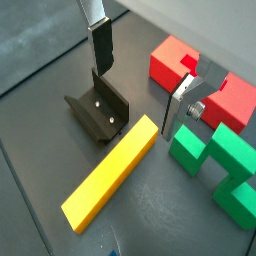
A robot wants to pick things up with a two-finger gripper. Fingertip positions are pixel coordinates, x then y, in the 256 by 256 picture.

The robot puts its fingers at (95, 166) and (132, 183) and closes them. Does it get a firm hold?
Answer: Yes

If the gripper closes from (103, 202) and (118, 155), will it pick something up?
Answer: No

